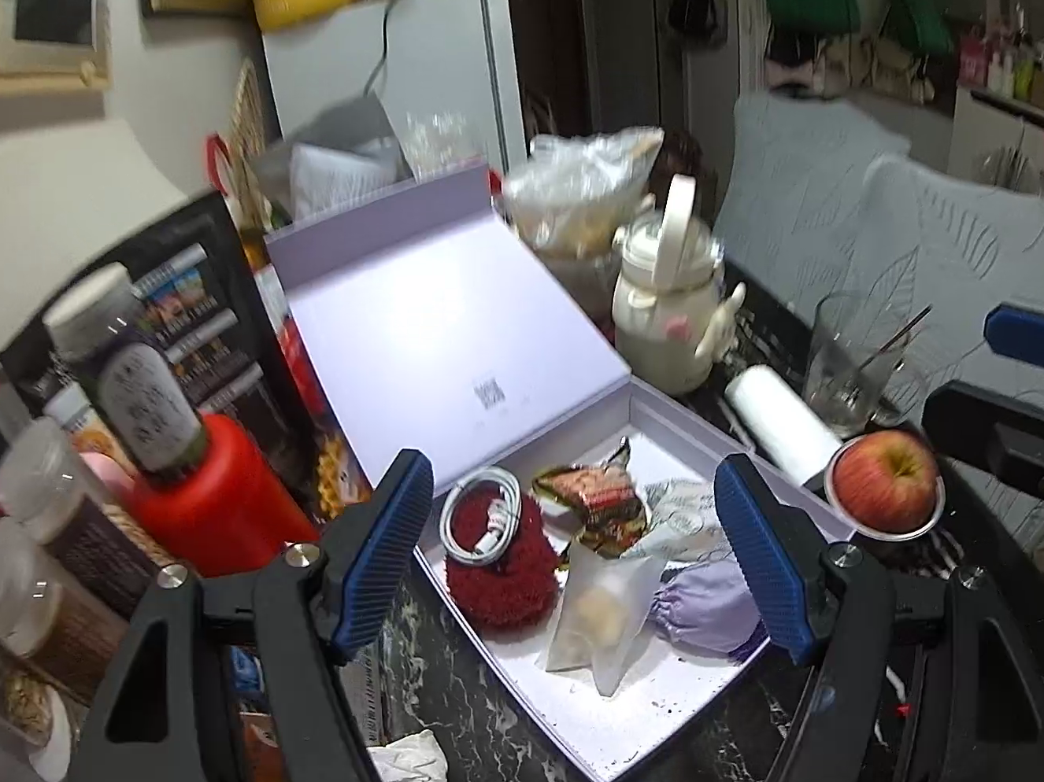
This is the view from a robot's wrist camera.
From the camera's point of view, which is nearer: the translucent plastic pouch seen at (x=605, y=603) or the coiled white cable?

the translucent plastic pouch

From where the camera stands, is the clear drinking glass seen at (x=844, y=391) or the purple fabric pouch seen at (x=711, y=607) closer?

the purple fabric pouch

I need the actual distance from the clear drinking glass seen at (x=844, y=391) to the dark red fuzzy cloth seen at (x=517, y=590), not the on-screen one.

28.8 cm

